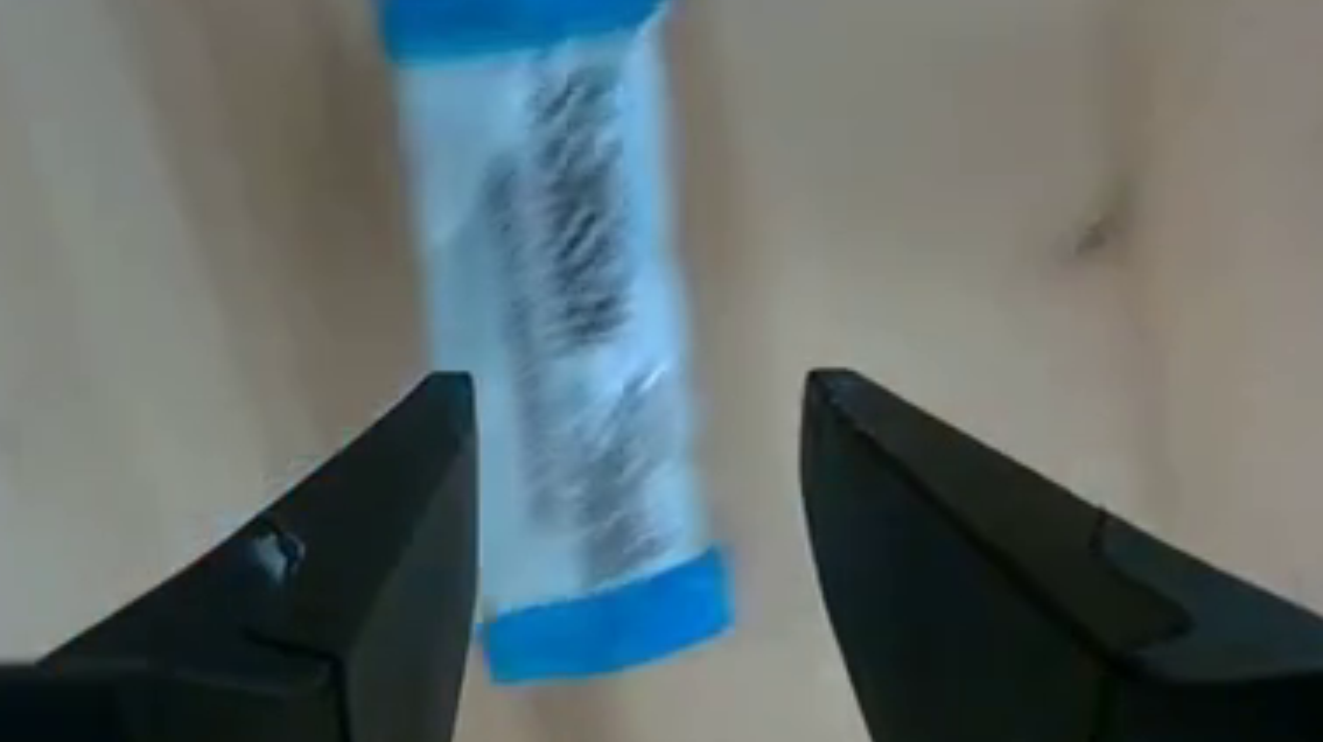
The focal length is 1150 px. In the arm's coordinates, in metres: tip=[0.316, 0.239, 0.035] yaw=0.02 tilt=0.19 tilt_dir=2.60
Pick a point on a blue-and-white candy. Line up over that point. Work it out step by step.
Blue-and-white candy: at (551, 404)
Going straight down, the gripper lands at: (690, 340)
Offset right in the picture ≈ -0.016 m
Offset up in the picture ≈ -0.007 m
Picture right, in the arm's axes = (cos(yaw), sin(yaw)) = (cos(0.02), sin(0.02)) = (1.000, 0.020)
Picture up, in the arm's axes = (-sin(yaw), cos(yaw)) = (-0.020, 1.000)
Move = offset right · picture right + offset up · picture up = -0.016 · (1.000, 0.020) + (-0.007) · (-0.020, 1.000) = (-0.016, -0.007) m
New position = tip + move = (0.316, 0.239) + (-0.016, -0.007) = (0.300, 0.232) m
Length of the move = √((-0.016)² + (-0.007)²) = 0.017 m
Lined up before moving (within 0.02 m)? 0.017 < 0.02, so yes
